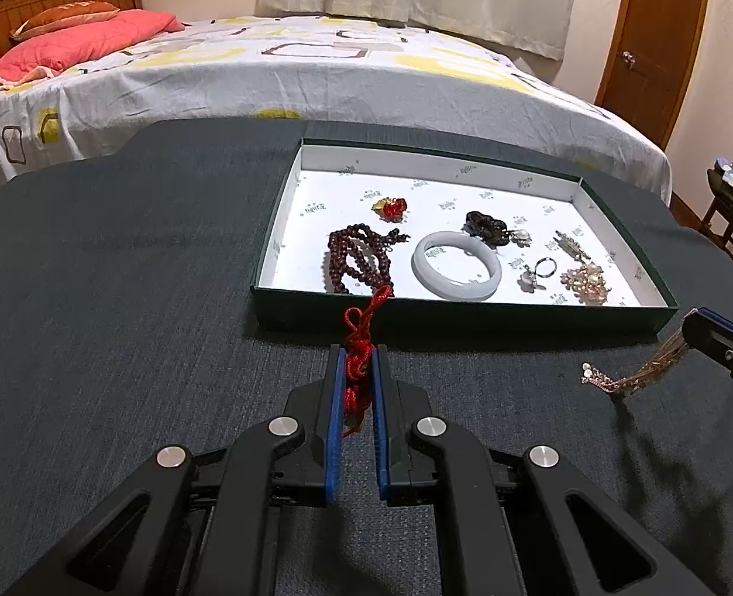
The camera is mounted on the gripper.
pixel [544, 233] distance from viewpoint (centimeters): 32
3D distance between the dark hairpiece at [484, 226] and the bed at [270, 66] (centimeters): 45
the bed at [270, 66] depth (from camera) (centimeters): 49
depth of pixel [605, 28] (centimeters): 132
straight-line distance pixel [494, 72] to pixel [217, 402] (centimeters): 82
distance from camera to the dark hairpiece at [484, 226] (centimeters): 29
